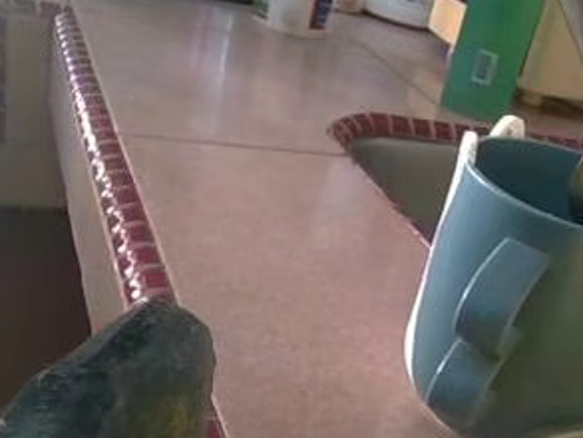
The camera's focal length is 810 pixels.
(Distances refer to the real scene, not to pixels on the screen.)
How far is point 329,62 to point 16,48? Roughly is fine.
26 cm

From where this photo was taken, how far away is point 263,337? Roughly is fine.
32 cm

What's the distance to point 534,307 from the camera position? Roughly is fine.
24 cm

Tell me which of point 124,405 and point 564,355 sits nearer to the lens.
point 124,405

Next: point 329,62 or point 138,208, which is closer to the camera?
point 138,208

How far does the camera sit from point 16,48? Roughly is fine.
72 cm

